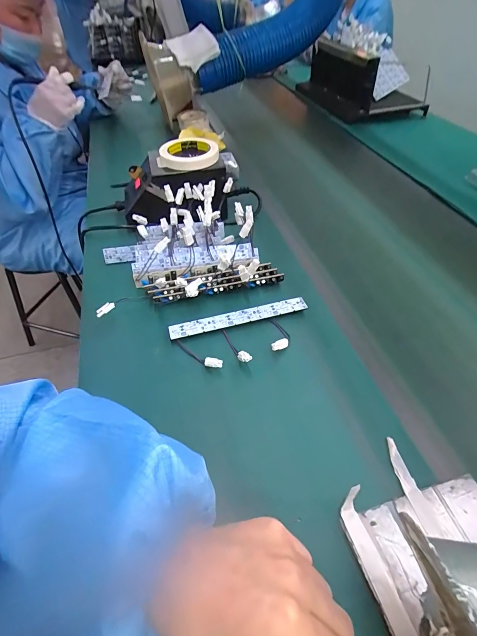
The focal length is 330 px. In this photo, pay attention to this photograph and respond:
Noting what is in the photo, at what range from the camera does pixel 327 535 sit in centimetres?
29.9

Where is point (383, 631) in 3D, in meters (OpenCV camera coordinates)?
(0.112, 0.241, 0.257)

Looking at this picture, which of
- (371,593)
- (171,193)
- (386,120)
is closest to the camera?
(371,593)

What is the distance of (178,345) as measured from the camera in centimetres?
43.7

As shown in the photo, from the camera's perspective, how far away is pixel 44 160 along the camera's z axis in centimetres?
78.6

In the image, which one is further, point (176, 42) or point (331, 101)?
point (331, 101)

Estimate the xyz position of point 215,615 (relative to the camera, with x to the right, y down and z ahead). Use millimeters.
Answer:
(-12, 160, 179)

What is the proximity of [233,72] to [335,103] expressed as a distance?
0.371 m

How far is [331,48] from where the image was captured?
107.9cm

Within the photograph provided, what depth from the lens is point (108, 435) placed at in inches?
10.17

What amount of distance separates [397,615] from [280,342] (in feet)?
0.876

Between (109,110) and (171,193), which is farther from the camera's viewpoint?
(109,110)

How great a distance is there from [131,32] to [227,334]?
61.29 inches

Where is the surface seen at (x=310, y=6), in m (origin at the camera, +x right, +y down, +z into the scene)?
(0.191, -0.833, 0.891)

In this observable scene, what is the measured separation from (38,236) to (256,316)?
0.798 meters

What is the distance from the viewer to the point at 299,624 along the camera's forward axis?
0.172 meters

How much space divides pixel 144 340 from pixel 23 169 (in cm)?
70.1

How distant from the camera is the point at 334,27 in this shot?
43.81 inches

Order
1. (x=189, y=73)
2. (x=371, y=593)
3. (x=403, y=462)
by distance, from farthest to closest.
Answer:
(x=189, y=73) → (x=403, y=462) → (x=371, y=593)

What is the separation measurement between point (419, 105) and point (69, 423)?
4.210 feet

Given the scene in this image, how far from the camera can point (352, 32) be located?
42.92 inches

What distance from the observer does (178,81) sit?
2.794 ft

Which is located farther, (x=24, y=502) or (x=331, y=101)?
(x=331, y=101)
